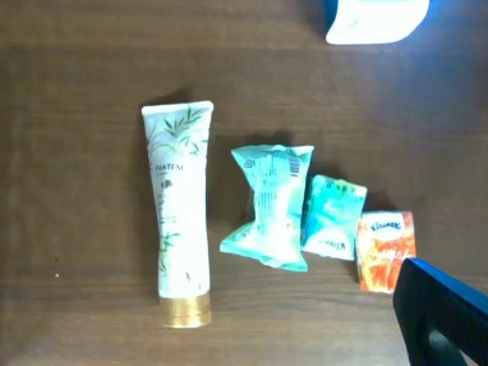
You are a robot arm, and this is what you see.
If the image is turned a quarter turn clockwise, does the teal pouch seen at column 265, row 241 end up lower or higher than the gold cap seen at column 185, row 311?
Lower.
Looking at the front of a transparency of this image, is the teal pouch on the left or right of the gold cap seen at column 185, row 311?
Right.
